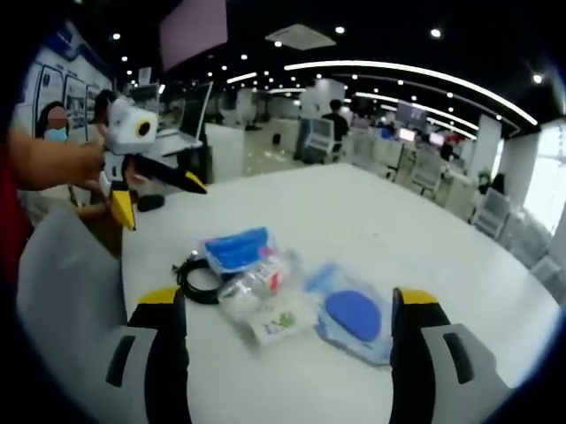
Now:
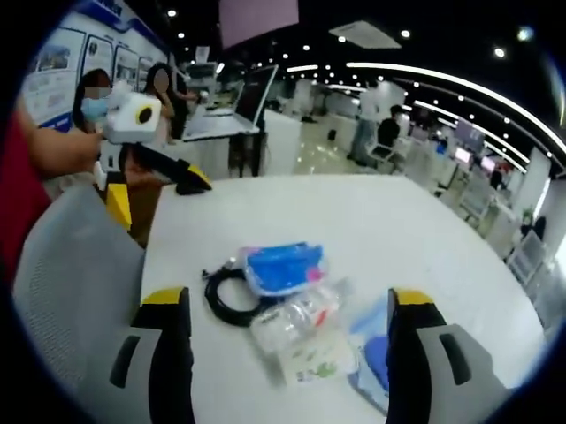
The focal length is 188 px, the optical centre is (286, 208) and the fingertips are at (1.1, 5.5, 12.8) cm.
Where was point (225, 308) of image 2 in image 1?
[195, 291]
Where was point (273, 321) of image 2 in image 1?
[237, 292]
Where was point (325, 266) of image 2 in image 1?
[273, 243]
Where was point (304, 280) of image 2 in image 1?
[257, 257]
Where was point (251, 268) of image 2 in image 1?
[210, 253]
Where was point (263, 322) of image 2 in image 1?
[228, 296]
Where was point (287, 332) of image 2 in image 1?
[248, 296]
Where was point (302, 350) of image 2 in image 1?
[262, 306]
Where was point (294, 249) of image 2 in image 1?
[244, 233]
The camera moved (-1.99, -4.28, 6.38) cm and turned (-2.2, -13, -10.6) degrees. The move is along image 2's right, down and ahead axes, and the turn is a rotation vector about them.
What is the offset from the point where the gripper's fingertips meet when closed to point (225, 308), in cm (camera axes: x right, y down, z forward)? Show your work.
Match in image 1: (195, 291)
Lens distortion: too large to triangulate
Depth by eye ≈ 22.9 cm
Right of the camera ≈ -8.8 cm
Down from the camera ≈ 14.3 cm
Offset = (right, down, depth) - fingertips = (-8.8, 14.3, 22.9) - (1.1, 5.5, 12.8) = (-9.9, 8.8, 10.1) cm
If I closed now, would that point be between the fingertips? no
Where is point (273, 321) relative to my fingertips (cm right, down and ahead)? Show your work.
Match in image 1: (237, 292)
Lens distortion: too large to triangulate
Depth by eye ≈ 21.2 cm
Right of the camera ≈ -1.7 cm
Down from the camera ≈ 14.6 cm
Offset = (right, down, depth) - fingertips = (-1.7, 14.6, 21.2) - (1.1, 5.5, 12.8) = (-2.8, 9.1, 8.4) cm
If I closed now, would that point be between the fingertips? no
